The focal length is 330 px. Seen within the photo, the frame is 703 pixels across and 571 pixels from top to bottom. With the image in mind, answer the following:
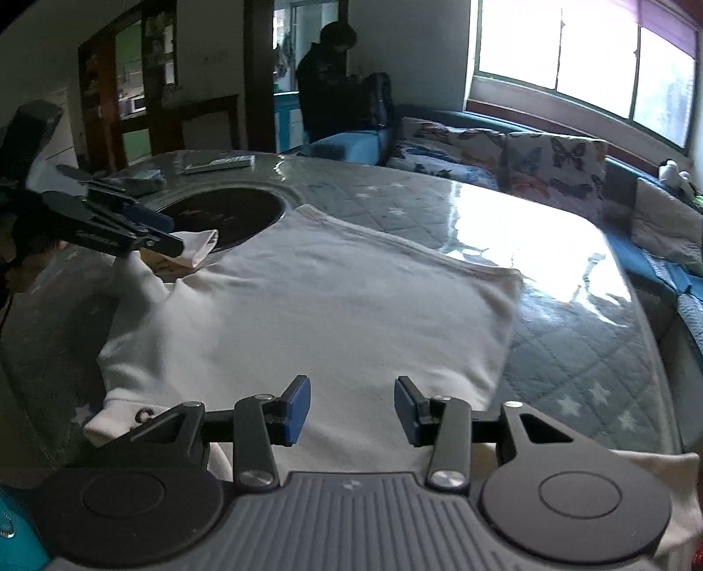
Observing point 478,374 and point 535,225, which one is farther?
point 535,225

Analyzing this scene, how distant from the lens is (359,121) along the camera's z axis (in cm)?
154.9

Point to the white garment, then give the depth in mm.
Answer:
(308, 316), 266 mm

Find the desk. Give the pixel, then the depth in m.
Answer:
(571, 352), 0.248 m

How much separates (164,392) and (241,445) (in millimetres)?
159

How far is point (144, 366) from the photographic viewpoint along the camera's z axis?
20.4 cm

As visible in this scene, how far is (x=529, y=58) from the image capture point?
1.672m

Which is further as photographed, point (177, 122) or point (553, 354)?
point (177, 122)

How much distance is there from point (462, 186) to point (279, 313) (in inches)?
18.17

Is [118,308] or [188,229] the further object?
[188,229]

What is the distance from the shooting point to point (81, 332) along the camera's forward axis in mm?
233

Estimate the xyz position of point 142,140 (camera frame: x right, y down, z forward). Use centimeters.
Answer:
(-212.6, -167.4, 245.0)

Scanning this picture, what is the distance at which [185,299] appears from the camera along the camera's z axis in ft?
0.873

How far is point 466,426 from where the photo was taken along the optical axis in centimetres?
8.0

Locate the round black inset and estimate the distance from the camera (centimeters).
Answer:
(220, 215), 42.3 centimeters

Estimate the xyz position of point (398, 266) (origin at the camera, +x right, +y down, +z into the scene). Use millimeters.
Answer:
(45, -41, 328)

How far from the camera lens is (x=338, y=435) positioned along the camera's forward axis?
0.612 ft

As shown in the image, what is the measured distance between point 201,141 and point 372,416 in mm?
2781

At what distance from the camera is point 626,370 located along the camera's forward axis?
0.229m

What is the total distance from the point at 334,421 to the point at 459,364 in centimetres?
10.3
